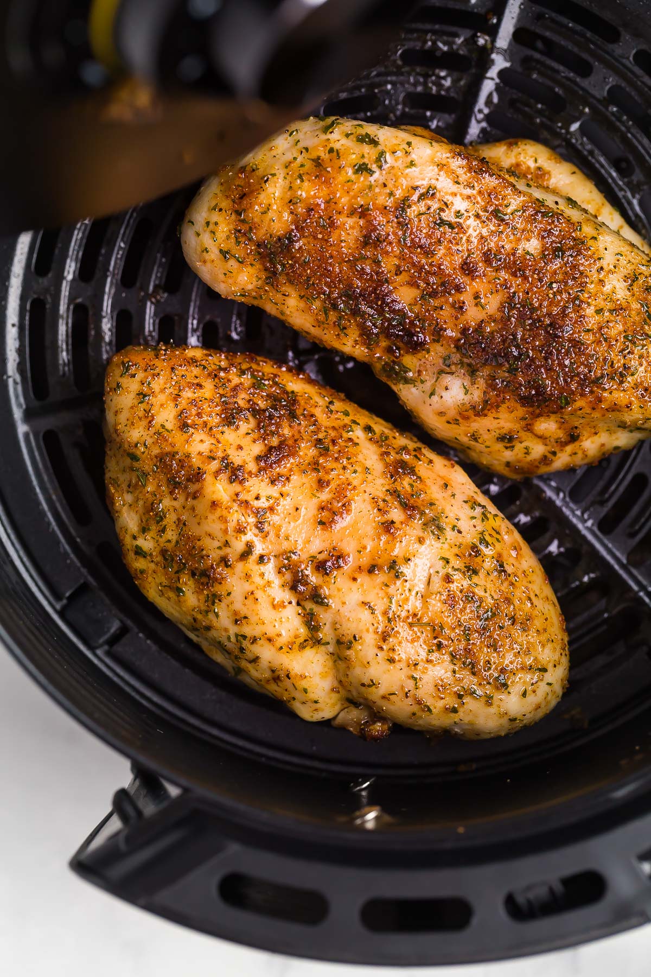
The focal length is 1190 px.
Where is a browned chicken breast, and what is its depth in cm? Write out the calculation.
Location: (324, 550)
Edges: (106, 398), (550, 706)
Apparent span = √((550 - 106)² + (706 - 398)²) = 540 px
Actual span ≈ 16.0 cm
Distance from the camera = focal length × actual span / apparent span = 1190 × 16.0 / 540 = 35.3 cm
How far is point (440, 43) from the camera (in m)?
0.403
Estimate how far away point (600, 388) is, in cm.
35.9
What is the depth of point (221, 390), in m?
0.361
